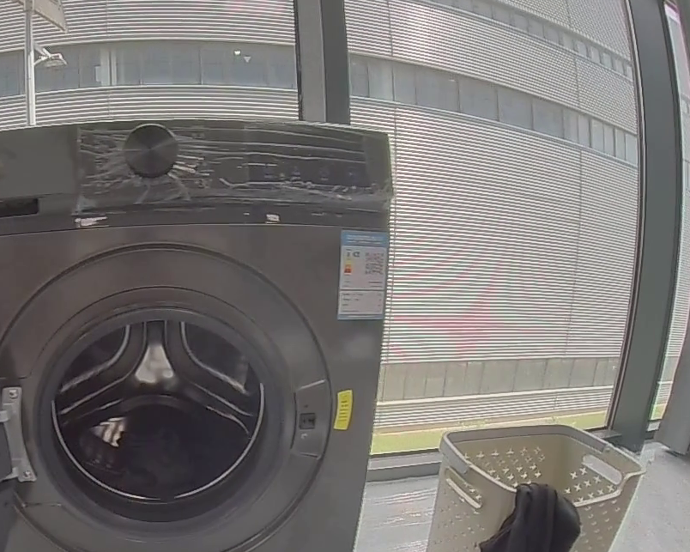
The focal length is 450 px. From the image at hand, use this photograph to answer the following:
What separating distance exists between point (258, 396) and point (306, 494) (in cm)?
15.5

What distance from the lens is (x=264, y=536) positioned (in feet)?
1.832

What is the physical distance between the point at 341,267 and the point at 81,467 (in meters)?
0.434

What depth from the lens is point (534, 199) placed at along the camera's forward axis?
5.042 feet

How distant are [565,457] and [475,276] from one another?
0.624 m

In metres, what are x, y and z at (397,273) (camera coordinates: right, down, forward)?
(0.149, -0.009, 1.339)

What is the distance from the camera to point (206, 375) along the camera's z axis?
57.6cm

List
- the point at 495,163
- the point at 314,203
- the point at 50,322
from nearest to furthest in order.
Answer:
the point at 50,322 → the point at 314,203 → the point at 495,163

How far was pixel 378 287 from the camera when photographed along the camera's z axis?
1.958 feet

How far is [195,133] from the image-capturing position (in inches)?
19.35

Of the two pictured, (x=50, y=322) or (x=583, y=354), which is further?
(x=583, y=354)

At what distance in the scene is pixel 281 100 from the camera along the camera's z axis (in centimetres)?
120.3

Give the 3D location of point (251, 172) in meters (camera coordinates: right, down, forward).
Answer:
(-0.099, -0.119, 0.512)

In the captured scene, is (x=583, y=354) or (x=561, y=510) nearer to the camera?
(x=561, y=510)

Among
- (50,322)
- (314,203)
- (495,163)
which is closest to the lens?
(50,322)

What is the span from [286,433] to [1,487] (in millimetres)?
368

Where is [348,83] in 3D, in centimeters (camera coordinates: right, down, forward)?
(2.7, -46.9, 113.0)

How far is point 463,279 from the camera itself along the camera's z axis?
1.440 meters

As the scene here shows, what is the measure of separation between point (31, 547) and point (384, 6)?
1482 mm

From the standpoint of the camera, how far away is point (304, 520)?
580 millimetres

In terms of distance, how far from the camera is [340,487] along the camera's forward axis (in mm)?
599

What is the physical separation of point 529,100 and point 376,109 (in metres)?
0.575

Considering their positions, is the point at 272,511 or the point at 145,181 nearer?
the point at 145,181
